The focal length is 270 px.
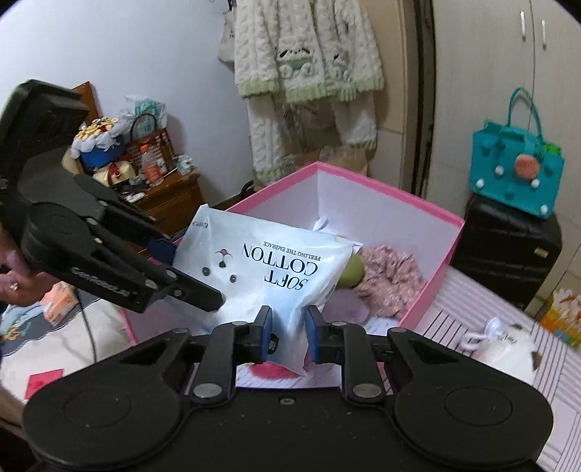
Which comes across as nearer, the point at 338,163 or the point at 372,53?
the point at 372,53

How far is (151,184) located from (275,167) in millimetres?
509

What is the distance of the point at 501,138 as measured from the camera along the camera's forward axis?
1.680ft

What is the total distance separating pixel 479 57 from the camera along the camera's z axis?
519 mm

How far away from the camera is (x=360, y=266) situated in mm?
293

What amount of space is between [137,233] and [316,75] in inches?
33.44

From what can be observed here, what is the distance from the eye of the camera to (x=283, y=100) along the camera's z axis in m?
0.82

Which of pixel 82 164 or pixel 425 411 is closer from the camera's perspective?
pixel 425 411

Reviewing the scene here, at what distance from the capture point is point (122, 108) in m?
0.97

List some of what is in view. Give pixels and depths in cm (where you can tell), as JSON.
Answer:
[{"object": "striped sheet", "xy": [464, 309], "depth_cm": 27.5}, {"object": "teal bag", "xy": [516, 170]}, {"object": "black suitcase", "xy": [508, 250], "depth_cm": 61.6}, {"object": "crumpled pink cloth", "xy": [390, 276], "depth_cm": 28.6}, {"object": "white fluffy toy", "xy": [508, 348], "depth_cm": 16.4}]

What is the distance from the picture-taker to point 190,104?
118.7 centimetres

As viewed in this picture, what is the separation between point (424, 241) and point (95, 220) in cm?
30.6

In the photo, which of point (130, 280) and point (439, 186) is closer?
point (130, 280)

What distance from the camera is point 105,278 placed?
11.6 cm

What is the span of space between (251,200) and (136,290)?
19.3 cm

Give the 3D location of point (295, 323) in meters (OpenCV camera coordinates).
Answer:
(0.005, 0.040, 0.147)

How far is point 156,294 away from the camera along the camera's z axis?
14.2cm

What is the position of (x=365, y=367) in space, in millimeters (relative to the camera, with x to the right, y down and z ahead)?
(21, 31, 65)
